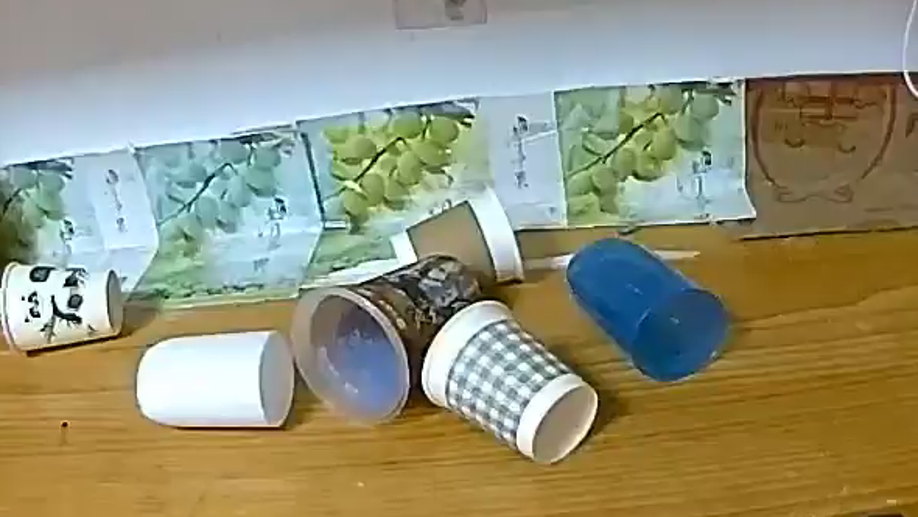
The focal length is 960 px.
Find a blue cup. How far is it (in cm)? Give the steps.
Pixel: (649, 304)
Opposite edges: (591, 246), (707, 363)
Apparent size = sqrt((707 - 591)^2 + (363 - 246)^2) = 165 px
Actual size: about 10.7 cm
Distance from the camera = focal length * actual size / apparent size = 960 * 10.7 / 165 = 62.3 cm
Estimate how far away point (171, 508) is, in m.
0.549
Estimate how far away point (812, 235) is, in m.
0.714
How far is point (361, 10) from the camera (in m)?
0.743
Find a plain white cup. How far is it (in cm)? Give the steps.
Pixel: (190, 382)
Opposite edges: (137, 379), (294, 379)
Apparent size = 294 - 137 = 157 px
Actual size: about 10.2 cm
Distance from the camera = focal length * actual size / apparent size = 960 * 10.2 / 157 = 62.4 cm
